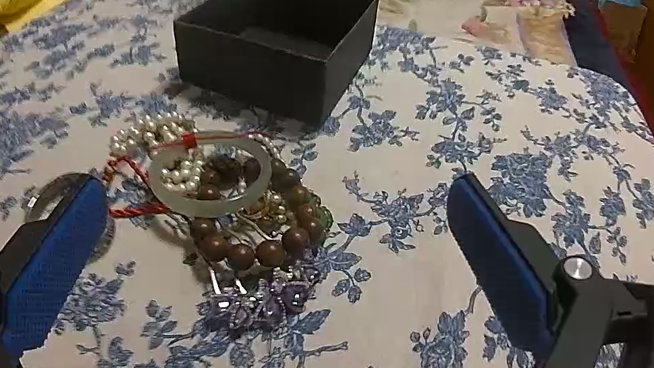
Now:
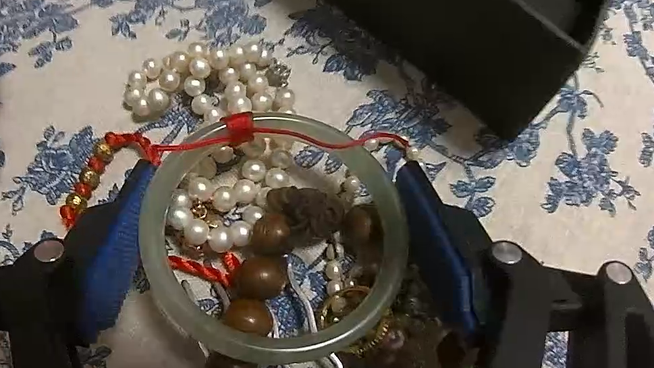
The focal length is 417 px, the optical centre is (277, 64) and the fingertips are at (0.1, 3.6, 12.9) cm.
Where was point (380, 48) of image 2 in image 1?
[240, 105]
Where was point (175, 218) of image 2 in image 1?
[157, 183]
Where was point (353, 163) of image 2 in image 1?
[242, 144]
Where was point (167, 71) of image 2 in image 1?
[131, 132]
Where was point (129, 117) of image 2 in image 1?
[115, 159]
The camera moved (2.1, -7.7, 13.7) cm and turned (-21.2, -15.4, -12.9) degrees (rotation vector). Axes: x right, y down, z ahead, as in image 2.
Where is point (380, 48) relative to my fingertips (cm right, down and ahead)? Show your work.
Same point in image 1: (240, 105)
Lens distortion: small
With the camera's turn undone = (240, 105) rotated by (21.2, 15.4, 12.9) degrees = (364, -49)
Parallax in y = -49 - 48 = -97 px
Pixels from centre = -49 - 64 = -113 px
Depth = (focal length × move down - pixels from centre × move ahead) / parallax = (417 × (-7.7) - (-113) × 13.7) / (-97) = (-3210.9 - (-1548.1)) / (-97) = -1662.8 / (-97) = 17.1 cm
Right of the camera = (x - centre x) × depth / focal length = (380 - 277) × 17.1 / 417 = 4.2 cm
Down from the camera = (y - centre y) × depth / focal length = (48 - 64) × 17.1 / 417 = -0.7 cm
Offset = (right, down, depth) - fingertips = (4.2, -0.7, 17.1) - (0.1, 3.6, 12.9) = (4.1, -4.3, 4.2) cm
Between the fingers? no
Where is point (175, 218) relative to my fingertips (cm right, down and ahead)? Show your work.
Same point in image 1: (157, 183)
Lens distortion: large, but it mostly cancels out here
With the camera's turn undone = (157, 183) rotated by (21.2, 15.4, 12.9) degrees = (269, 9)
Parallax in y = 9 - 218 = -209 px
Pixels from centre = 9 - 64 = -55 px
Depth = (focal length × move down - pixels from centre × move ahead) / parallax = (417 × (-7.7) - (-55) × 13.7) / (-209) = (-3210.9 - (-753.5)) / (-209) = -2457.4 / (-209) = 11.8 cm
Right of the camera ≈ -3.1 cm
Down from the camera ≈ 4.7 cm
Offset = (right, down, depth) - fingertips = (-3.1, 4.7, 11.8) - (0.1, 3.6, 12.9) = (-3.2, 1.1, -1.1) cm
Between the fingers? maybe
